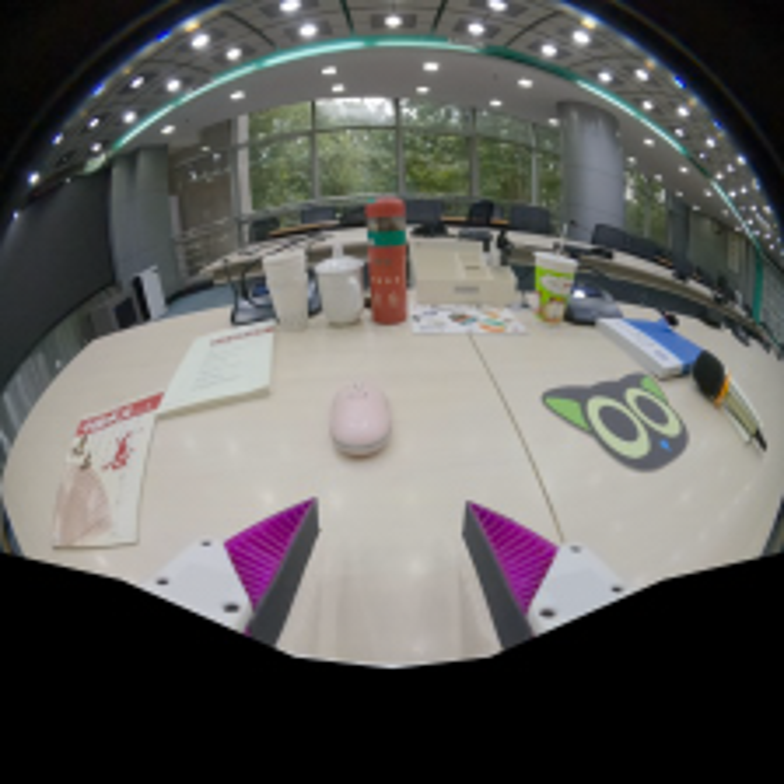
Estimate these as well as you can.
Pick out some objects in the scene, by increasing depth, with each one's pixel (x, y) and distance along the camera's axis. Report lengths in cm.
1. pink computer mouse: [362, 425]; 28.0 cm
2. cat face mouse pad: [631, 418]; 30.1 cm
3. white paper sheet: [225, 365]; 42.1 cm
4. red bottle: [386, 218]; 43.4 cm
5. green white cup: [554, 274]; 46.3 cm
6. white mug: [341, 285]; 48.1 cm
7. white paper cup: [288, 299]; 49.5 cm
8. colorful sticker sheet: [425, 316]; 56.1 cm
9. beige box: [442, 271]; 62.0 cm

